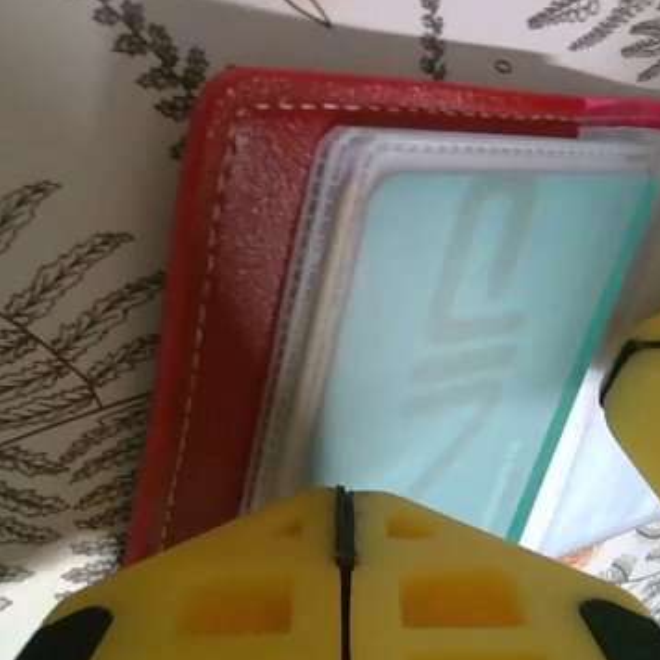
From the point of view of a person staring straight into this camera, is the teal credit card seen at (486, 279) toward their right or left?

Left

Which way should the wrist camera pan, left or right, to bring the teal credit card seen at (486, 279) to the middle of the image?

Right

